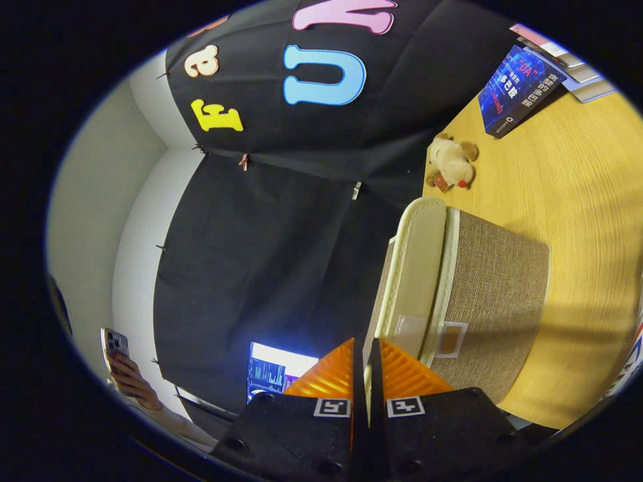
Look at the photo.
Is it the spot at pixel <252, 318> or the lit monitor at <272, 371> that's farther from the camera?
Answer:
spot at pixel <252, 318>
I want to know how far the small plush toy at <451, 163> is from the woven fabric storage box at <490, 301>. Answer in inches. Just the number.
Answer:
16.3
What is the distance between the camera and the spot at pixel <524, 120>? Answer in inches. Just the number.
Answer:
8.1
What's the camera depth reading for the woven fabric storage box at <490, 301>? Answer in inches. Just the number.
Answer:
5.6
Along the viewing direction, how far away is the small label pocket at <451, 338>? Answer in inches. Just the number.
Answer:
5.3
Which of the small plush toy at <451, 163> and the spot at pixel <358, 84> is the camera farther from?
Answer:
spot at pixel <358, 84>
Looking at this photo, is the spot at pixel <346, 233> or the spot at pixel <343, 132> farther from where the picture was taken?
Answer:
spot at pixel <346, 233>
